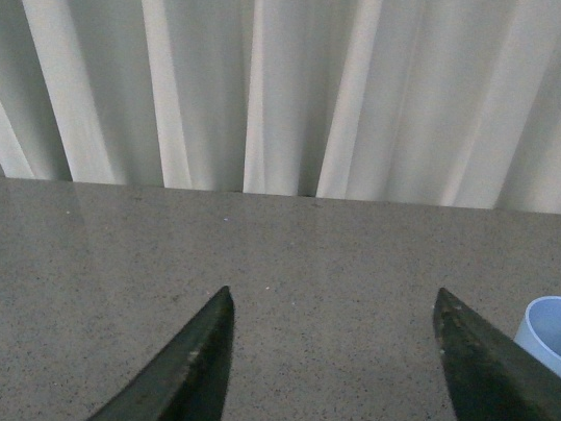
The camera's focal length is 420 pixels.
### Quick check: how far is the surface at x=475, y=242 from the surface at x=139, y=378? Use metres. Leave out the unit.
0.586

### Where along the depth axis is the surface at x=142, y=191, counting from the camera? Use metres. Leave out the unit.
0.691

### Estimate the camera's range to the surface at x=204, y=402. Use metres. Leave out the unit.
0.077

### which one is more distant the surface at x=139, y=378 or the surface at x=424, y=145
surface at x=424, y=145

### How far is the surface at x=424, y=145 to the surface at x=204, y=402? Use metres. Leave out the unit.
0.602

